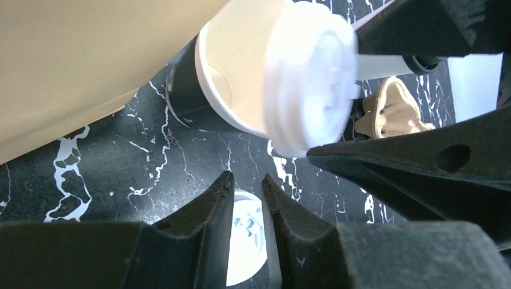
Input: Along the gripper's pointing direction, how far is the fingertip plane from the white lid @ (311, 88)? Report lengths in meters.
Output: 0.03 m or so.
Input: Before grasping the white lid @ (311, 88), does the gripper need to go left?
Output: no
